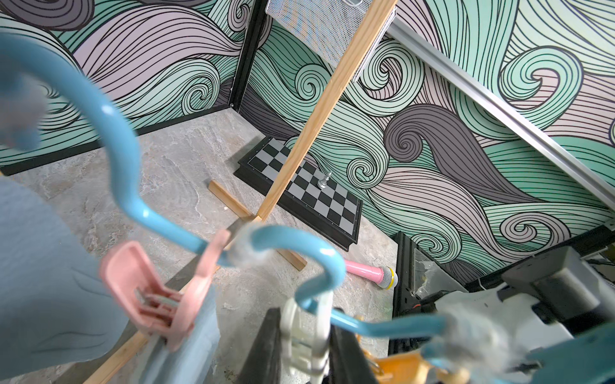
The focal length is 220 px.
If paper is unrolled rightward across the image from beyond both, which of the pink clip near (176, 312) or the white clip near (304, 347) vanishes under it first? the pink clip
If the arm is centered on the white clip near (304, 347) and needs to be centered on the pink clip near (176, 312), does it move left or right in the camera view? left
